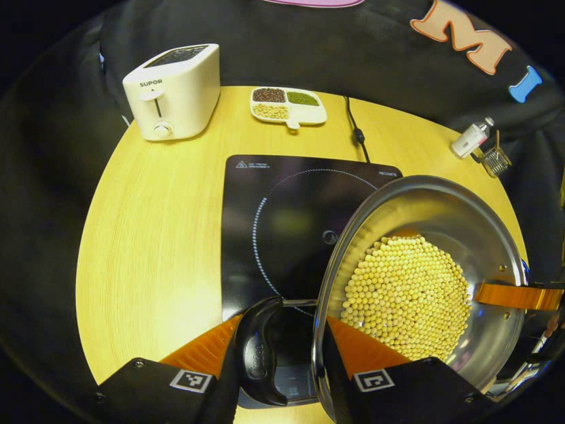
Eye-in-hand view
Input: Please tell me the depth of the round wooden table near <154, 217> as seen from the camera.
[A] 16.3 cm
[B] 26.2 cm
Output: B
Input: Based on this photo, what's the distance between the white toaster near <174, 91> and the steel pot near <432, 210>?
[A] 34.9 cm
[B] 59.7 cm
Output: A
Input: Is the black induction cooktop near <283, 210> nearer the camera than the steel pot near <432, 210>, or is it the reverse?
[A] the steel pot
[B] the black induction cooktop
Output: A
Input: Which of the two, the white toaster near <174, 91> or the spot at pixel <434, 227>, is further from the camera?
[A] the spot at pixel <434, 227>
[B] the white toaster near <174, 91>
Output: B
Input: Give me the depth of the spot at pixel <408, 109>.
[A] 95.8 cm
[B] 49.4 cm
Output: B
